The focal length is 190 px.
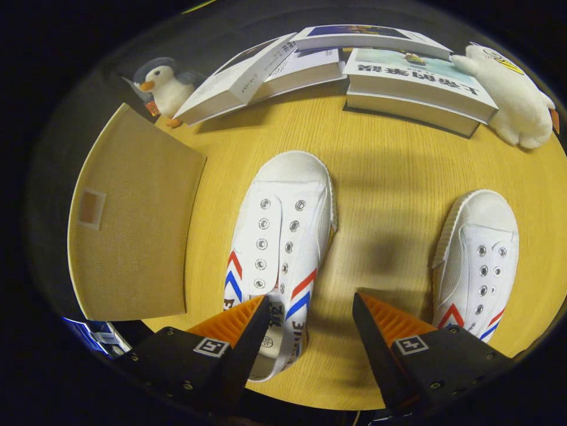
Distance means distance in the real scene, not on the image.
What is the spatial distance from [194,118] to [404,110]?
0.959 ft

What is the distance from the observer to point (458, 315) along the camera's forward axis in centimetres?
7.3

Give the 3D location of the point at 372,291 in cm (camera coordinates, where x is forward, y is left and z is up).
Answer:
(15.1, -7.9, -8.3)

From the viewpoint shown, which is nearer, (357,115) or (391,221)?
(391,221)

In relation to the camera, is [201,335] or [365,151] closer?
[201,335]

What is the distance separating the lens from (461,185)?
137mm

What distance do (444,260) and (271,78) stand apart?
0.305 m

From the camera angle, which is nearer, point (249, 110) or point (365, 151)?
point (365, 151)

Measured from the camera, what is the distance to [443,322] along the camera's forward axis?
81mm

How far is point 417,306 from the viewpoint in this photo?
0.128 meters

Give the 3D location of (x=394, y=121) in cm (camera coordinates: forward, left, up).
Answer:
(18.4, -13.0, 13.2)

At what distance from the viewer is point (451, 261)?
9.9 centimetres

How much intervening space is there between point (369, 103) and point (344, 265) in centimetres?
20.9

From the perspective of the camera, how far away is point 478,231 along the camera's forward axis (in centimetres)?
8.9

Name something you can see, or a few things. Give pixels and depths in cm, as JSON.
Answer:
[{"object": "bench", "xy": [389, 177], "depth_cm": 17.2}]

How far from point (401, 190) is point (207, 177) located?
0.255 meters

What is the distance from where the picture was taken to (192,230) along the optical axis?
0.840ft

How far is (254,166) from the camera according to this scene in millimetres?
241
